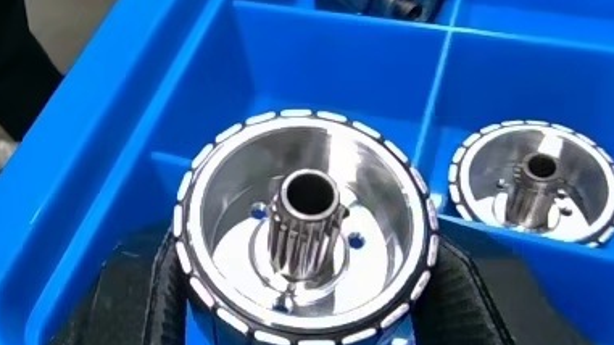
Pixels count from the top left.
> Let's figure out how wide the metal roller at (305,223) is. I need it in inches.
1.4 inches
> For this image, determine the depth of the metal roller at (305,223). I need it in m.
0.082 meters
